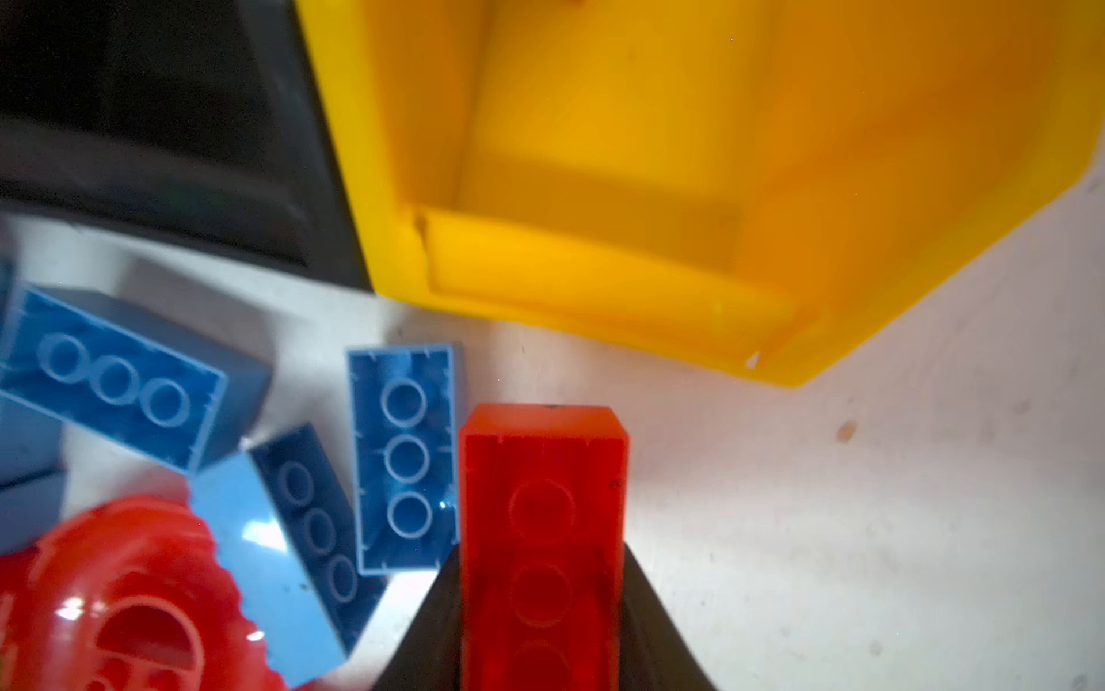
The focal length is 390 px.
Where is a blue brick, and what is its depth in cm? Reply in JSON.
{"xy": [270, 502], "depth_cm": 10.7}
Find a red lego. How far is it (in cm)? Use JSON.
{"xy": [543, 456], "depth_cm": 7.3}
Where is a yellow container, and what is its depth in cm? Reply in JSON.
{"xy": [704, 181], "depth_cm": 13.2}
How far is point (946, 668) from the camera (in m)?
0.142
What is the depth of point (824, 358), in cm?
9.8
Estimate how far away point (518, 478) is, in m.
0.073
